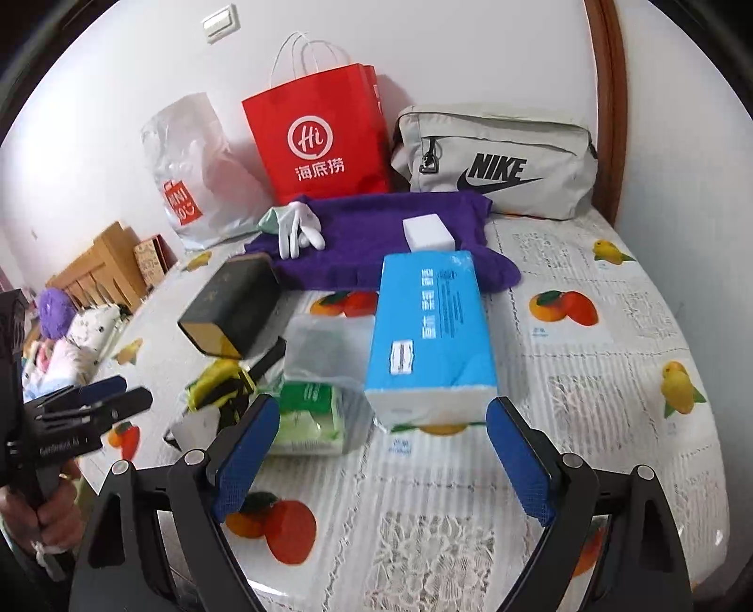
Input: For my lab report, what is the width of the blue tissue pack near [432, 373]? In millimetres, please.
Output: approx. 84 mm
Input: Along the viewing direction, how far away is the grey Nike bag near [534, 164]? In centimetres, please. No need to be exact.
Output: approx. 36 cm
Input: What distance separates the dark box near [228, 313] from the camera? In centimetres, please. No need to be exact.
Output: approx. 27 cm
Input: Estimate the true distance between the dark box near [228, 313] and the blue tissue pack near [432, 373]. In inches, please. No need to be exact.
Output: approx. 8 in
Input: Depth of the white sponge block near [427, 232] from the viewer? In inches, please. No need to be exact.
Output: approx. 14 in
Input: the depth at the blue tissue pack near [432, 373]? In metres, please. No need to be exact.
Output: approx. 0.18 m
